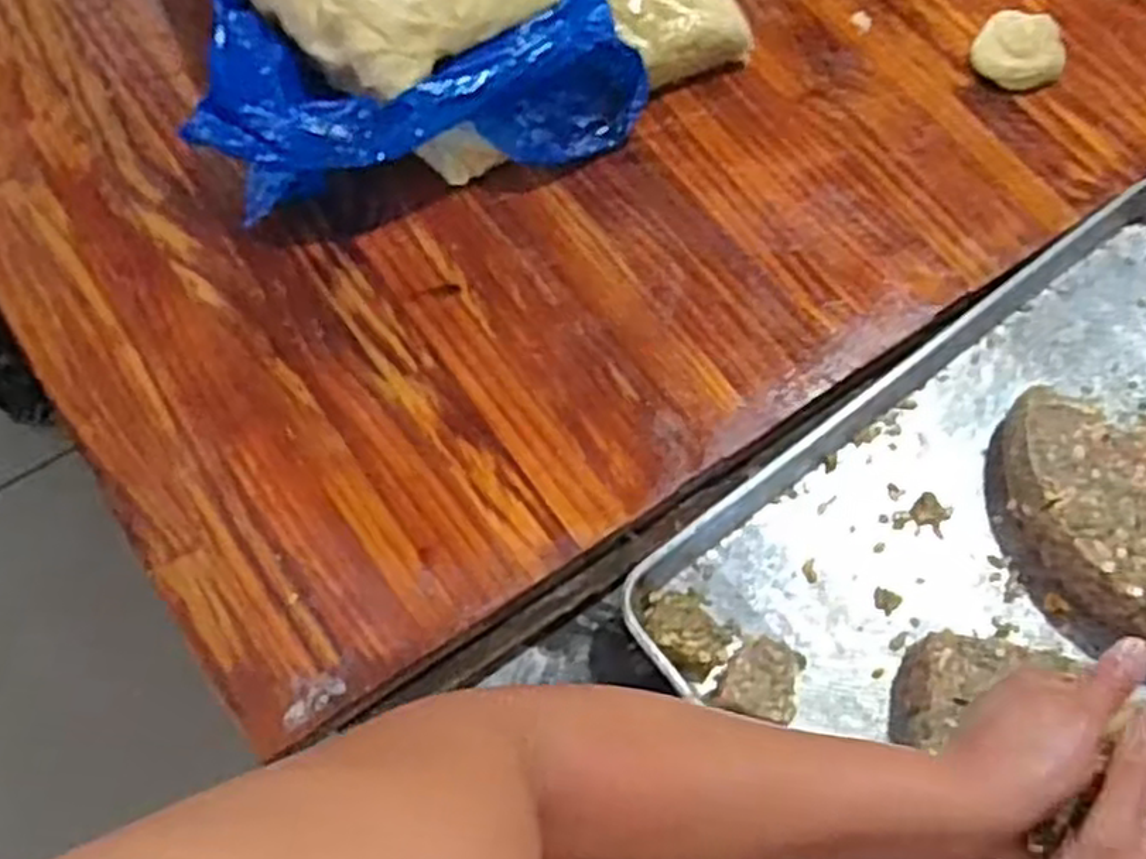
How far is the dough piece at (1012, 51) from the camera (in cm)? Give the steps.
Endpoints: (968, 51), (1067, 51)
True size ≈ 8.6 cm
Size in pixels = 1067 - 968 = 99 px
Focal length ≈ 960 px
Depth = focal length * true size / size in pixels = 960 * 8.6 / 99 = 83.4 cm
